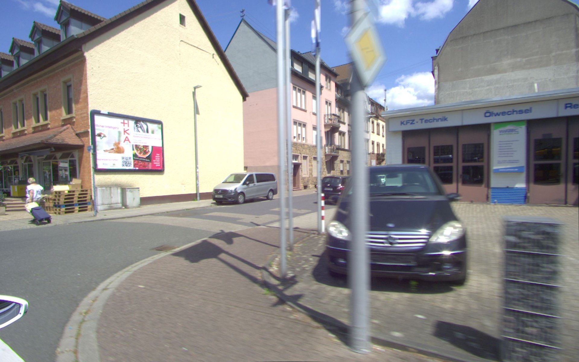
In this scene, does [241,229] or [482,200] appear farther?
[482,200]

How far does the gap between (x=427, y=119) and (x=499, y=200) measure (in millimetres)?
4260

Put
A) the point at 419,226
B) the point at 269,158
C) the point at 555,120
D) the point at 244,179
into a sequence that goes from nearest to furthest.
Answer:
the point at 419,226
the point at 555,120
the point at 244,179
the point at 269,158

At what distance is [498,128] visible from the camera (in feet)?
38.7

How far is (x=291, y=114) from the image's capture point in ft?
18.7

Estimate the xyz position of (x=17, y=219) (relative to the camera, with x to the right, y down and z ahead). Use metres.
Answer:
(-10.89, 1.27, 11.86)

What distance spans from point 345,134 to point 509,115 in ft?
99.2

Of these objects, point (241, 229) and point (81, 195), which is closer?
point (241, 229)

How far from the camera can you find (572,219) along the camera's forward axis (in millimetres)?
8802

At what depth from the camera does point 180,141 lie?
1840 cm

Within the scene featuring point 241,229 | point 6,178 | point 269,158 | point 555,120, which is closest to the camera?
point 241,229

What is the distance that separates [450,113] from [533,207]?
460 cm

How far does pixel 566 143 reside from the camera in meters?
10.8

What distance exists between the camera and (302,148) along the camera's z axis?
103ft

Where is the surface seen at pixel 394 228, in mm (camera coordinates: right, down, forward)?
(1277, 485, 3595)

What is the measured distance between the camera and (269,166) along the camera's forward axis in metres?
30.6

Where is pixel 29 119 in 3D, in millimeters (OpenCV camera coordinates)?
(-15902, -3951, 18105)

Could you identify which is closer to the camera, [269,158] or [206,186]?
[206,186]

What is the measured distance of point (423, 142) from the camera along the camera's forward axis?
13372 mm

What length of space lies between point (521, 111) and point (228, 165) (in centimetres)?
1726

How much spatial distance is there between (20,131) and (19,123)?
38.8 inches

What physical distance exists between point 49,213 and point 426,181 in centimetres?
1297

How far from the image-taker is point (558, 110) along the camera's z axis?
10.7 m
